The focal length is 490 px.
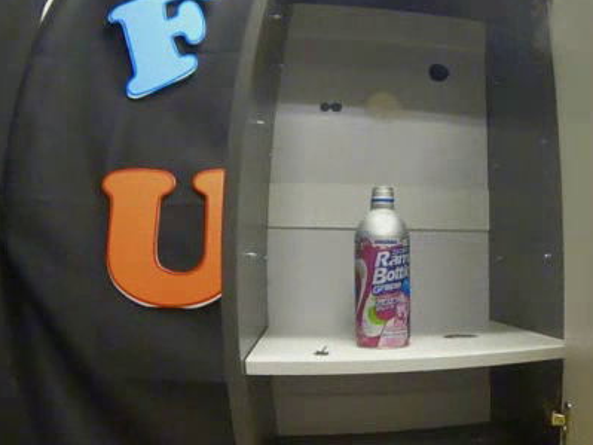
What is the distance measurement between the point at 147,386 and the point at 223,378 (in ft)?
0.52

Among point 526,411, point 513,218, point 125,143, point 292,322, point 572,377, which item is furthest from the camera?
point 125,143

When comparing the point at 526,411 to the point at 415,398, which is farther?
the point at 415,398

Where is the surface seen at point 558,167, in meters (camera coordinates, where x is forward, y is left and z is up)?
(0.458, -0.280, 0.073)

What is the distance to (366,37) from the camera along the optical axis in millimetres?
726

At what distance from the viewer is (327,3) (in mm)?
717

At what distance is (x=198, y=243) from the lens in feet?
2.81

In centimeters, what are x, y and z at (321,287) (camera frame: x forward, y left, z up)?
(68.0, -3.5, -10.6)

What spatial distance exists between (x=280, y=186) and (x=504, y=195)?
12.67 inches

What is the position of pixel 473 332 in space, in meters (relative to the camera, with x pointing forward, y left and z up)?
(0.552, -0.217, -0.159)

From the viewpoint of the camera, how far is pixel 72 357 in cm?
84.0

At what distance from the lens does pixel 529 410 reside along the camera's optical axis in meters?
0.49

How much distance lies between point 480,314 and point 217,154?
1.888ft

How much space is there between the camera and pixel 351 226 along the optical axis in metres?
0.69

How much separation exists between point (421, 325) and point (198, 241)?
428mm

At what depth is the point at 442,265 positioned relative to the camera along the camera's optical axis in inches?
26.72

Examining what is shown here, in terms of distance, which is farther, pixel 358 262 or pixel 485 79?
pixel 485 79

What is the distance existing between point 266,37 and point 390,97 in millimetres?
281

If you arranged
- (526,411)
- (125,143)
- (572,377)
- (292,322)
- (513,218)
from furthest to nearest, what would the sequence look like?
(125,143), (292,322), (513,218), (526,411), (572,377)

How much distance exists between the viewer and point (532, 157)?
0.52 metres

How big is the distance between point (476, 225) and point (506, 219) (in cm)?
7.7

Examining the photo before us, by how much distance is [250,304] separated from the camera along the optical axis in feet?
1.66

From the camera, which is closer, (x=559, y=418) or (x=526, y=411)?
(x=559, y=418)
